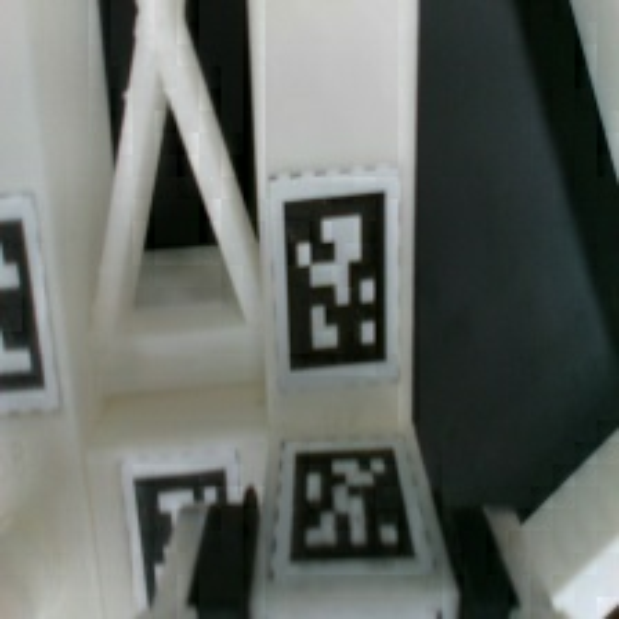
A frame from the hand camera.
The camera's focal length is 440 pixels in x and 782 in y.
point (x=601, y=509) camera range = 192 mm
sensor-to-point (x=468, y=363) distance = 200 mm
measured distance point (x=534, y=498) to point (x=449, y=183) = 102 mm
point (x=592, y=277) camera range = 194 mm
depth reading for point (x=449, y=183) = 184 mm
